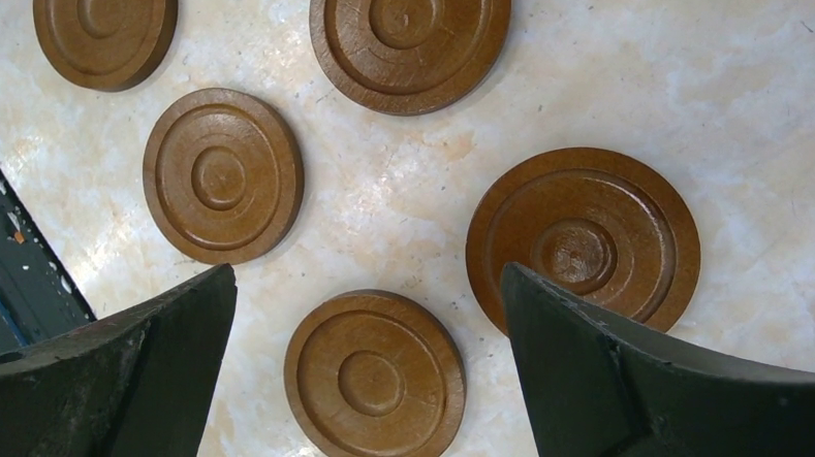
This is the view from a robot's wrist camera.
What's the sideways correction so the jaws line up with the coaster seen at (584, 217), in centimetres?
right: 10.7 cm
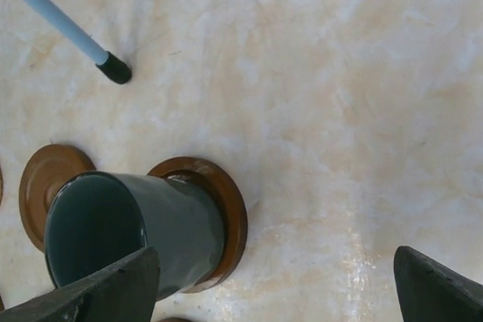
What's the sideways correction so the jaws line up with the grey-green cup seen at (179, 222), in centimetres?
left: 6.3 cm
